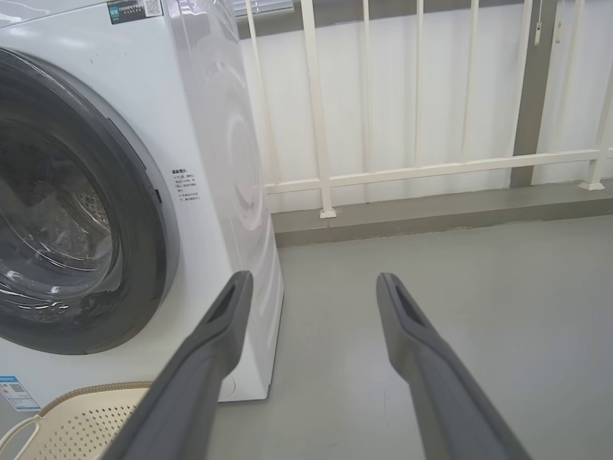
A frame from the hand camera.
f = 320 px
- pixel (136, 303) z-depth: 462 mm
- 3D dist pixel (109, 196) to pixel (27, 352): 419 mm
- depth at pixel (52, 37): 367 mm
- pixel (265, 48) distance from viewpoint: 1077 mm
